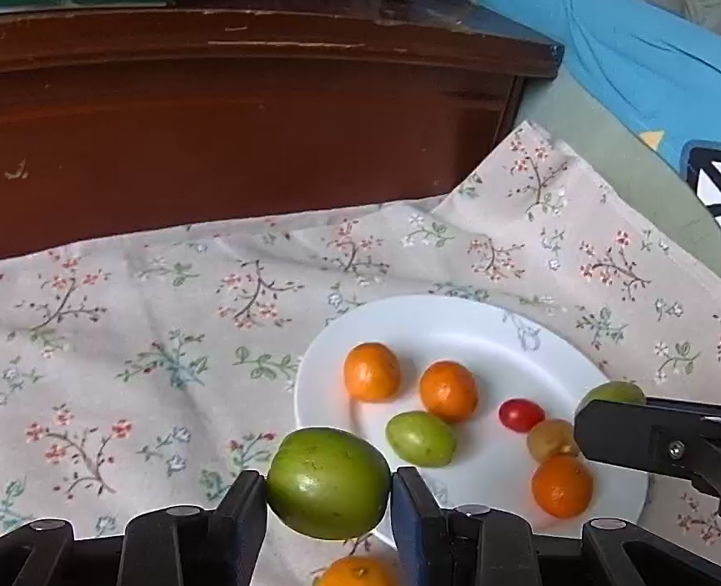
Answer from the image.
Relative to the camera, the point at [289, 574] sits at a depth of 248 mm.
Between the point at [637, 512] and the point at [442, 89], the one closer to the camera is the point at [637, 512].
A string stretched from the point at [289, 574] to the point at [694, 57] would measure 400 mm.
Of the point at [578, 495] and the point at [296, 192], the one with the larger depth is the point at [296, 192].
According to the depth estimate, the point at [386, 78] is 417 mm from the camera.
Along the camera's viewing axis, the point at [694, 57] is 359 mm out.
